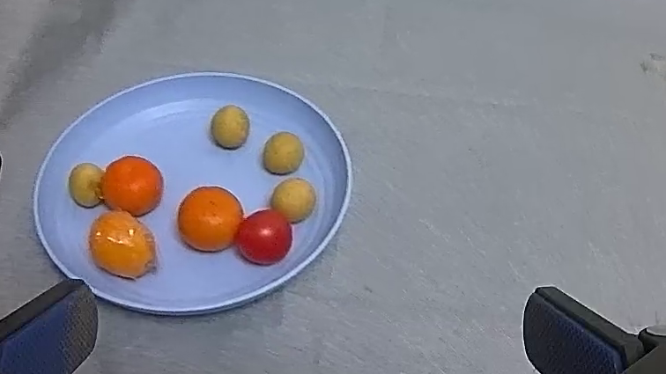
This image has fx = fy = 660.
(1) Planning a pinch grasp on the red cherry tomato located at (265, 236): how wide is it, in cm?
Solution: About 3.2 centimeters, judging by the image.
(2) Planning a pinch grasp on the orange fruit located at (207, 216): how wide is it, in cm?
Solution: About 3.6 centimeters, judging by the image.
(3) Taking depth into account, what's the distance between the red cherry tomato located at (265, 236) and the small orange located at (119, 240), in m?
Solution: About 0.082 meters.
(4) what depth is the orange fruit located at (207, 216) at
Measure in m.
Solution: 0.368 meters.
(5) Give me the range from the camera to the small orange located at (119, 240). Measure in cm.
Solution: That's 35.4 centimeters.
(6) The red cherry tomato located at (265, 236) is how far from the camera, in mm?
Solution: Roughly 363 millimeters.
